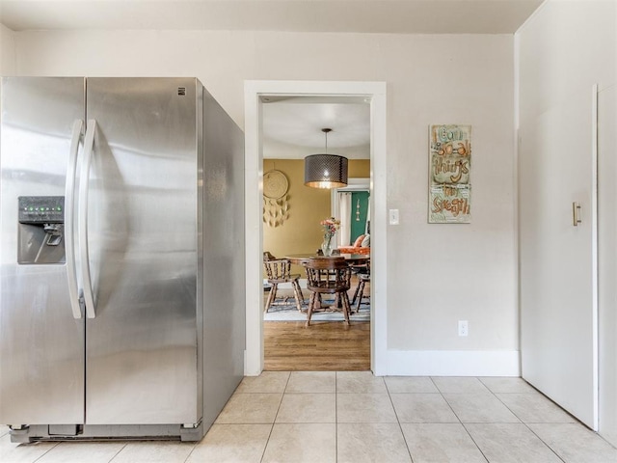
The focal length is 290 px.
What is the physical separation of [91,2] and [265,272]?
320 centimetres

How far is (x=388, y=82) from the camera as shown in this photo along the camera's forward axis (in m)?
2.20

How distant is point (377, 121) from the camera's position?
2195 millimetres

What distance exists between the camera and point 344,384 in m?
2.06

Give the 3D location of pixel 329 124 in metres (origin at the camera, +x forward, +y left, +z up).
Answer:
(4.05, -0.29, 1.47)

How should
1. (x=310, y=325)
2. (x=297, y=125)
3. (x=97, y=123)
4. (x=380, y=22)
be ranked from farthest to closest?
(x=297, y=125) → (x=310, y=325) → (x=380, y=22) → (x=97, y=123)

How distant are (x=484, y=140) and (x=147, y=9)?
2.52 m

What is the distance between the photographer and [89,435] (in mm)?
1464

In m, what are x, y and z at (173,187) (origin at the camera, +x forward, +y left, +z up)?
(1.42, 0.65, 0.21)

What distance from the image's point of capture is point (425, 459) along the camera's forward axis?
4.42ft

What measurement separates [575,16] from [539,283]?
1583 millimetres

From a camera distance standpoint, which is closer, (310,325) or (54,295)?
(54,295)

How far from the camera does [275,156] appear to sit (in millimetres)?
5699

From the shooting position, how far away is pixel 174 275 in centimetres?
141

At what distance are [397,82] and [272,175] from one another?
3.88 meters

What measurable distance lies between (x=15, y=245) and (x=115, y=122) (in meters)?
0.75

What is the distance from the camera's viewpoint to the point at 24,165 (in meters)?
1.40

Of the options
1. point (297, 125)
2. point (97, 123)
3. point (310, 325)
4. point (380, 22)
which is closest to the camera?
point (97, 123)

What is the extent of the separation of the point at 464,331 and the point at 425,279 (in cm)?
48

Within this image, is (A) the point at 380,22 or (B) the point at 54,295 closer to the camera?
(B) the point at 54,295

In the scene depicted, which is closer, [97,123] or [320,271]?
[97,123]

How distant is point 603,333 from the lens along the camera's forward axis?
150cm

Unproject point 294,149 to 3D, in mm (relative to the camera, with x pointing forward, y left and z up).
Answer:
(5285, 251, 1464)
